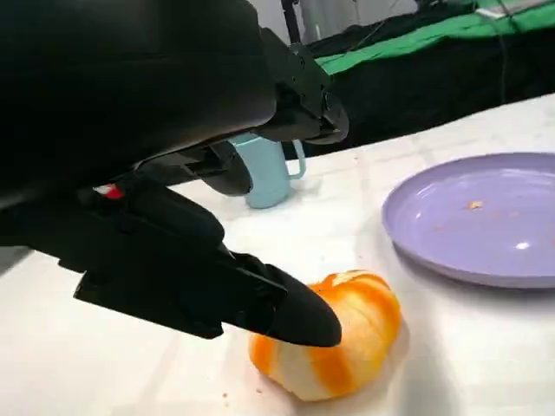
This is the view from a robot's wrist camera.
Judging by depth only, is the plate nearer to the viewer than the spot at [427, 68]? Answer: yes
